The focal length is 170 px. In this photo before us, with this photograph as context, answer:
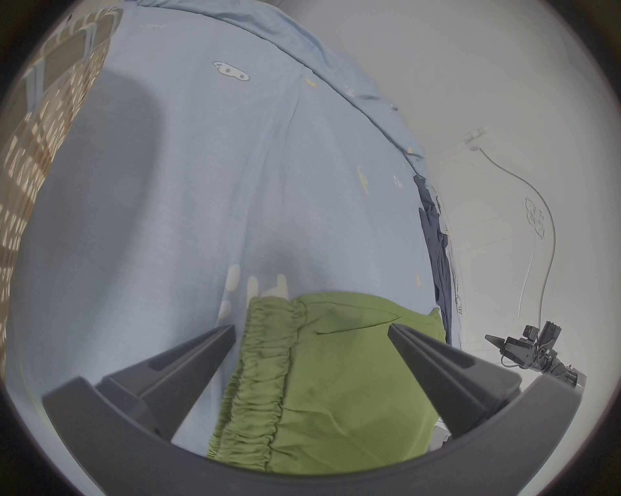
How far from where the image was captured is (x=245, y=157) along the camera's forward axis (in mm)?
117

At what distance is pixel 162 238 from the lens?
0.233ft

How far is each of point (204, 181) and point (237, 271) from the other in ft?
0.20

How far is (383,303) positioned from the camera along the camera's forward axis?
16.6 cm

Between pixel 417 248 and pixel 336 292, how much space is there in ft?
1.01

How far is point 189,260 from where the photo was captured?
78 millimetres

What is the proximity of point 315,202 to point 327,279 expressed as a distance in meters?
0.07

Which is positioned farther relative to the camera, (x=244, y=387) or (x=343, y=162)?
(x=343, y=162)

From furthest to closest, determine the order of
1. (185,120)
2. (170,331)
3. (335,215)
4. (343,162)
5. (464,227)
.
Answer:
(464,227) → (343,162) → (335,215) → (185,120) → (170,331)

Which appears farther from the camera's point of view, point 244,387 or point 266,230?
point 266,230

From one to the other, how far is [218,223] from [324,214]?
9.6 cm

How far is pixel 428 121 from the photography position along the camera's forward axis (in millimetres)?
1032

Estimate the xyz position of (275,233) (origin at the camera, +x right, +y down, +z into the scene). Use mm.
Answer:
(-26, -10, 118)

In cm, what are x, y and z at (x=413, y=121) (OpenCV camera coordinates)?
(92.5, -113.5, 113.1)

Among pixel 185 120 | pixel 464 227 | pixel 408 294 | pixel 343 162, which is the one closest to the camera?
pixel 185 120

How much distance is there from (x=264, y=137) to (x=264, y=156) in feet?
0.09

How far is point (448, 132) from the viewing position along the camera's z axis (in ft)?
2.91

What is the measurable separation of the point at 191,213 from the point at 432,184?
1326mm

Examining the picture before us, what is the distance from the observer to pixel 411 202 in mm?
423

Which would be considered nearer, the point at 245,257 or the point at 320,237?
the point at 245,257

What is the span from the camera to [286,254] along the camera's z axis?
120 mm

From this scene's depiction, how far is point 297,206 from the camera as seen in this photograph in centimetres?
13.9

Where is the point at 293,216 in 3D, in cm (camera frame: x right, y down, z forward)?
(-1.4, -2.5, 13.3)
